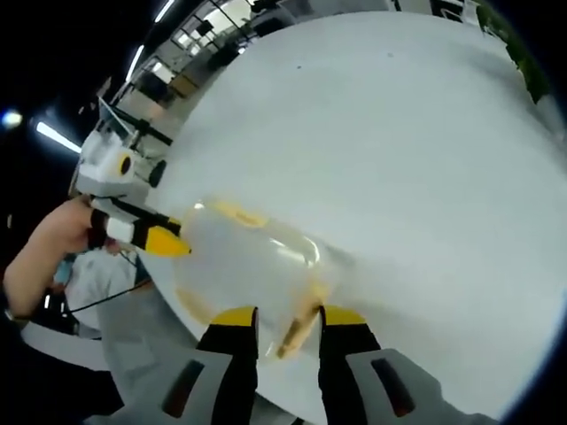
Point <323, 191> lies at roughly 21.6 centimetres from the camera.
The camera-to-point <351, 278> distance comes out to 17.3 centimetres.
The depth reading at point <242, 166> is 30.2 centimetres.
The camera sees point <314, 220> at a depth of 21.1 centimetres.
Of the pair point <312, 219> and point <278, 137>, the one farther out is point <278, 137>.
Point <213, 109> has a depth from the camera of 48.0 centimetres.
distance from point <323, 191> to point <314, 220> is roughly 3.7 centimetres
